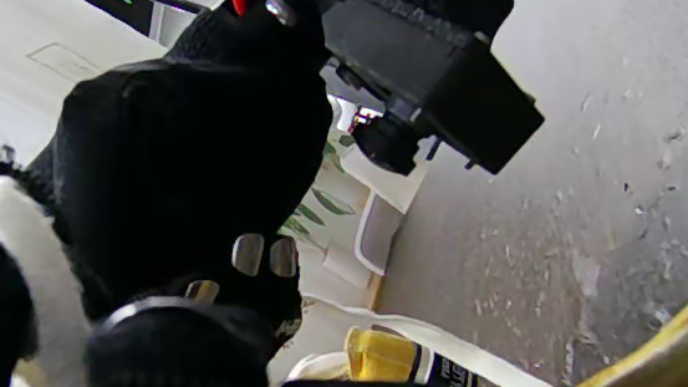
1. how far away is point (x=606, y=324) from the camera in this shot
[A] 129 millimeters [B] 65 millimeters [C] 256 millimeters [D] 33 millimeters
C
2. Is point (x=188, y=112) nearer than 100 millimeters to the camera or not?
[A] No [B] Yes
A
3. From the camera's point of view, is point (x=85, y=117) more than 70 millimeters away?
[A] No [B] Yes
B
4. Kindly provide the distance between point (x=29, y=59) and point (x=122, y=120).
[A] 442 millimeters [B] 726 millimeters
B
